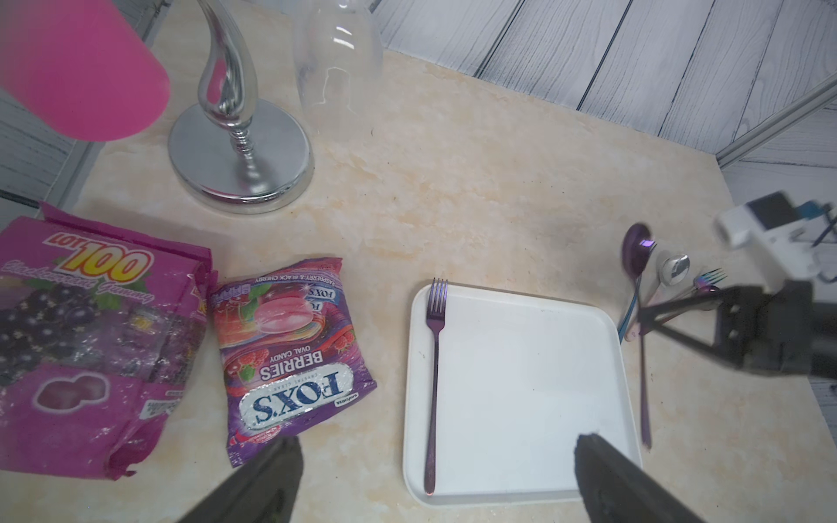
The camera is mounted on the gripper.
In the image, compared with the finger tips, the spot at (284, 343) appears higher.
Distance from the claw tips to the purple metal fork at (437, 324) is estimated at 248 millimetres.
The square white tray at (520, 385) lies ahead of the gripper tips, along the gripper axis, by 198 millimetres.
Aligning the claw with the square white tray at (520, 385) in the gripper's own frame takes 113 millimetres right and 183 millimetres down.
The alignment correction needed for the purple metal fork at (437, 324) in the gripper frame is 13 millimetres right and 115 millimetres down.
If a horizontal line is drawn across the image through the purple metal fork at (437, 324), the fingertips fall below it.
